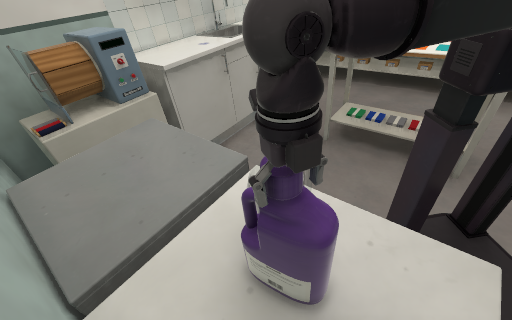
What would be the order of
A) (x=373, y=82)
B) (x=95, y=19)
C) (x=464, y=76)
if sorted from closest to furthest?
(x=464, y=76) < (x=95, y=19) < (x=373, y=82)

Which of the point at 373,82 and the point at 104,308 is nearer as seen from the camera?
the point at 104,308

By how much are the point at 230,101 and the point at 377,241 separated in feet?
6.437

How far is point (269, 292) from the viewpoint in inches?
18.09

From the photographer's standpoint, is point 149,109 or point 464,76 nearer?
point 464,76

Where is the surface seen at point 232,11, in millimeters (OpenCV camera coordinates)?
(-263, -1661, 2661)

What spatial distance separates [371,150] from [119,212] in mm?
2032

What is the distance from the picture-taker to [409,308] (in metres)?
0.416

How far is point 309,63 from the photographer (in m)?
0.184

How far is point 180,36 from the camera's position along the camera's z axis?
2.274 metres

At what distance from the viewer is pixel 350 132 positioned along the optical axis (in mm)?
2368

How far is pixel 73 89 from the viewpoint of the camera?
4.454 feet

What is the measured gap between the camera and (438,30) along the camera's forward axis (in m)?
0.210

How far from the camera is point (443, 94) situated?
2.400 feet

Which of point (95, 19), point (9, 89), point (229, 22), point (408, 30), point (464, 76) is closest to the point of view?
point (408, 30)

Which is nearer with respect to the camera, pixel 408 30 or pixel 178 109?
pixel 408 30

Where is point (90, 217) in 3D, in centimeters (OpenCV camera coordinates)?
(-46.0, 16.0, 66.2)

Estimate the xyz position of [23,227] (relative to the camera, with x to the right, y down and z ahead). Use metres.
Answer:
(-0.677, 0.196, 0.692)

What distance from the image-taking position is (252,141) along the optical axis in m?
2.419

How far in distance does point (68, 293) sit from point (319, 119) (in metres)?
0.616

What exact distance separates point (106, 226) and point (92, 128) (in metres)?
1.020

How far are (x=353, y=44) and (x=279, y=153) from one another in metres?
0.115

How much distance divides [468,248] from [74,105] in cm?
237.2
